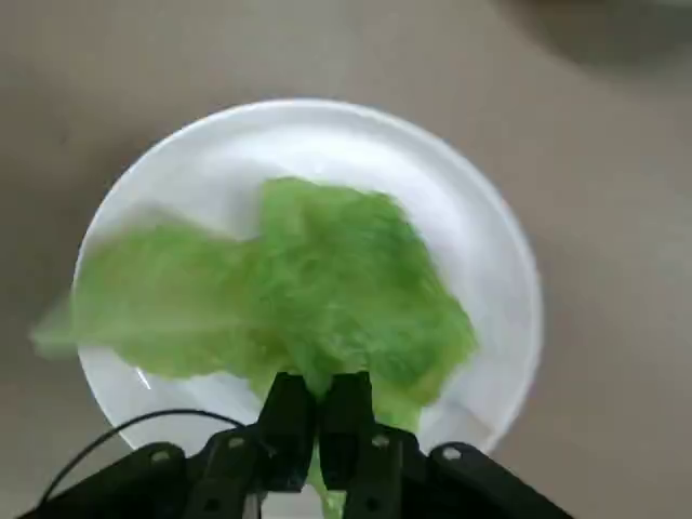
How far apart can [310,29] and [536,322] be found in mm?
143

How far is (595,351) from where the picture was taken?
0.632 feet

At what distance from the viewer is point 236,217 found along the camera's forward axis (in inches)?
6.48

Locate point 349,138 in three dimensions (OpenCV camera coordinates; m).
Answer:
(0.000, -0.045, 0.151)

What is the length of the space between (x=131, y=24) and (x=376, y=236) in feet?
0.39

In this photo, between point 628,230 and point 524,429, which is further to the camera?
point 524,429

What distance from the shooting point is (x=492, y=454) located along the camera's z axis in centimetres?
20.9

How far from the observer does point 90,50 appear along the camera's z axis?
0.509 ft

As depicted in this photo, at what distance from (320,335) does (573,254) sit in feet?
0.38

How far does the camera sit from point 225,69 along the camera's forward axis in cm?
15.7

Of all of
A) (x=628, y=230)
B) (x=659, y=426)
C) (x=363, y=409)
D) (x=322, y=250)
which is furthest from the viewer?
(x=659, y=426)

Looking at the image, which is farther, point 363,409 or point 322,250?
point 322,250

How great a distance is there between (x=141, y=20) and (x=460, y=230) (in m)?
0.14

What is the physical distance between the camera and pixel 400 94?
6.30 inches

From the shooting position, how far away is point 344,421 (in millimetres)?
110

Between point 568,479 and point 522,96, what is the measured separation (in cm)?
19.0

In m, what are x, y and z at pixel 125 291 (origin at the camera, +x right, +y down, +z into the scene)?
(-0.086, 0.011, 0.160)

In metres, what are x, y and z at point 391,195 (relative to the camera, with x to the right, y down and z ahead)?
(0.016, -0.026, 0.160)

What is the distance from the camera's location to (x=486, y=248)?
165 mm

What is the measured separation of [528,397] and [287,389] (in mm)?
131

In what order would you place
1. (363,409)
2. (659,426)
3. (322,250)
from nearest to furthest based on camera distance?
(363,409) < (322,250) < (659,426)

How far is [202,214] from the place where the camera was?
0.16m

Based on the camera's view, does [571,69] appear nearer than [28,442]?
Yes
